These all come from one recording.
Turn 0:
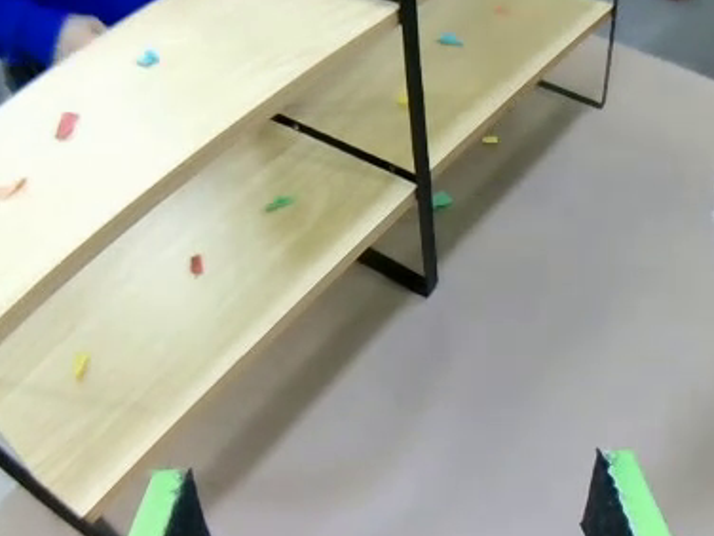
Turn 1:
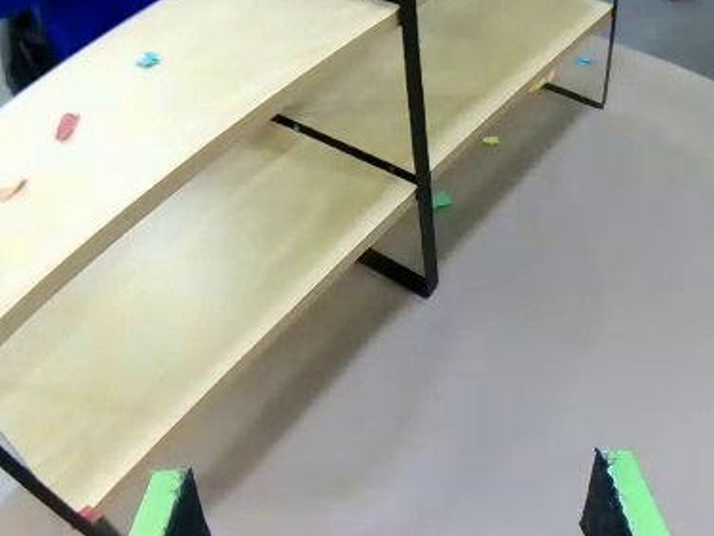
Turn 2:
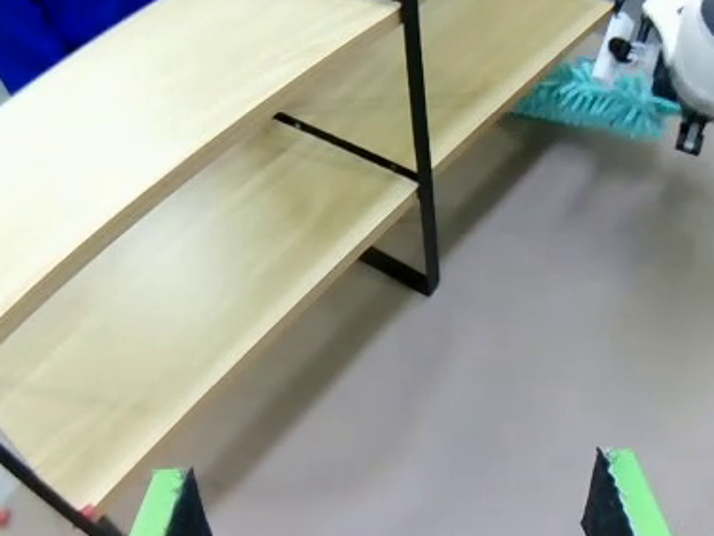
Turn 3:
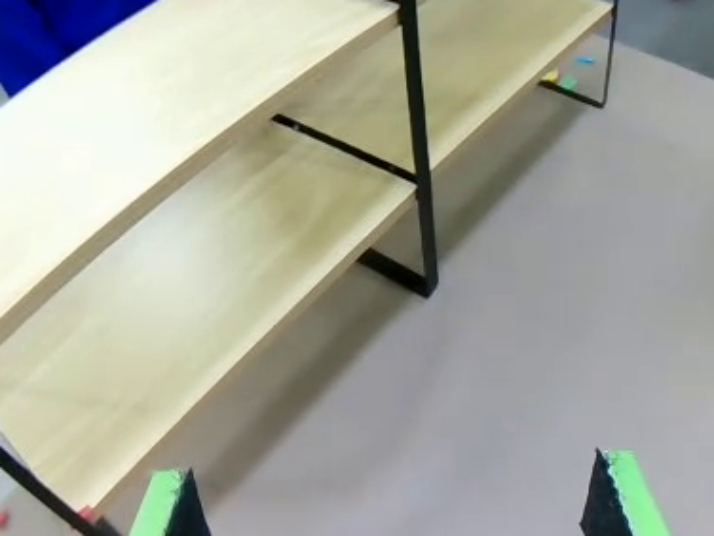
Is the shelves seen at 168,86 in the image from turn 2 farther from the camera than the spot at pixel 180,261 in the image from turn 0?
no
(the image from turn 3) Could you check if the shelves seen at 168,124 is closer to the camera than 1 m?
yes
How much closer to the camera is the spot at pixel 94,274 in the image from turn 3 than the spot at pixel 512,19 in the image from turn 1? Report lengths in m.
0.191
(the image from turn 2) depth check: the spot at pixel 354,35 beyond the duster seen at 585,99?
no
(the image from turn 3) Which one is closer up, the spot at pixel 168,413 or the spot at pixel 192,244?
spot at pixel 168,413
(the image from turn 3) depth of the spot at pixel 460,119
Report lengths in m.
0.669
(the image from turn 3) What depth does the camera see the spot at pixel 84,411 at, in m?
0.502
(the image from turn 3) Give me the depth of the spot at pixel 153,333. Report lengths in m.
0.543
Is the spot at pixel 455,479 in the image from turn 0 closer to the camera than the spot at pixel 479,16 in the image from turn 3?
yes
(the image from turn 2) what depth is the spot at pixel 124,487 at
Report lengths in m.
0.466
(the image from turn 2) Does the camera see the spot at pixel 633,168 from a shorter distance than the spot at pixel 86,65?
no
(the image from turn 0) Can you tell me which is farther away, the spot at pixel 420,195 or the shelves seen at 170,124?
spot at pixel 420,195
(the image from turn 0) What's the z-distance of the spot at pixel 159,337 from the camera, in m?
0.539
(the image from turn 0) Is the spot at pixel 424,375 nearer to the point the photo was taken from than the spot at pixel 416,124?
no
